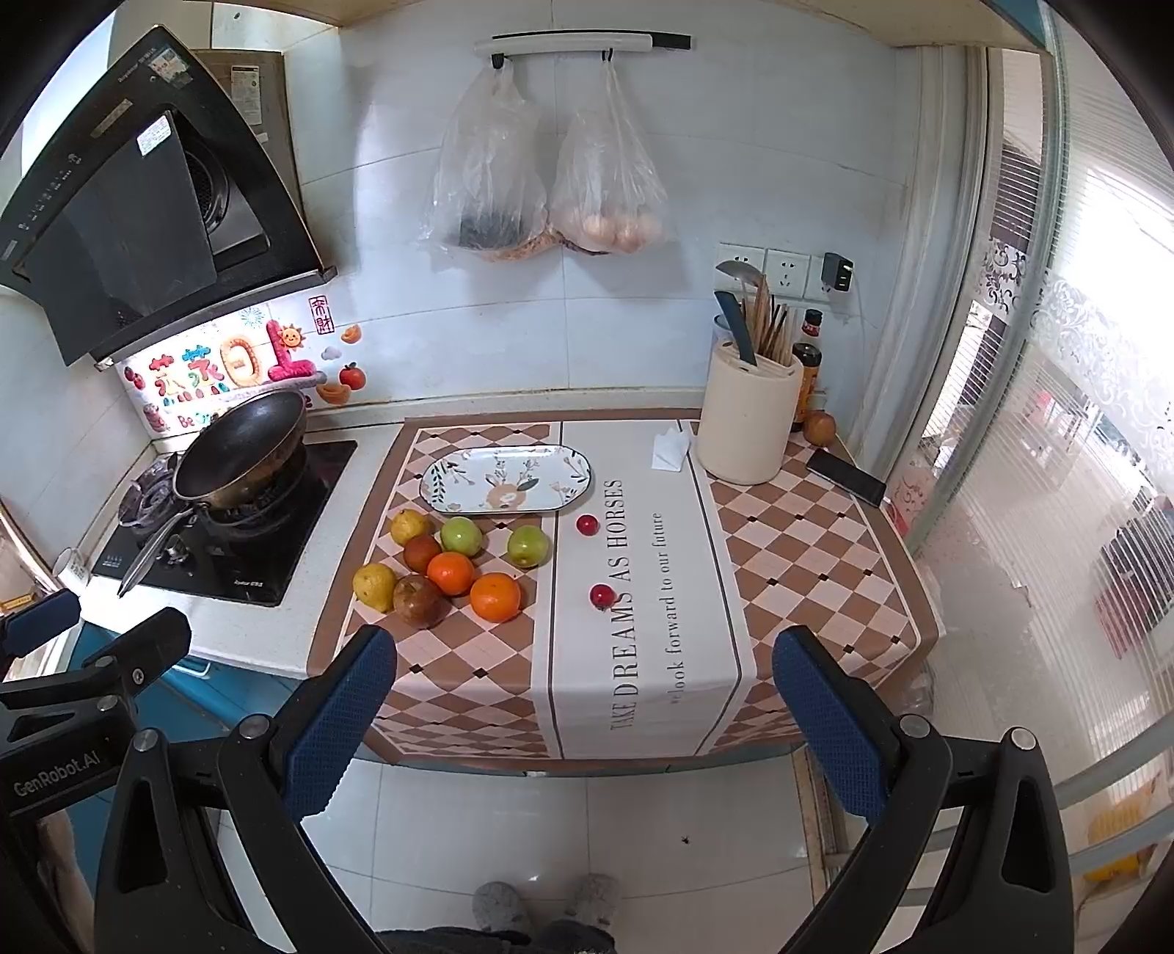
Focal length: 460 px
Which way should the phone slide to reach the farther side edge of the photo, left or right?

left

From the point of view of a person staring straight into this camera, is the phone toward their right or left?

left

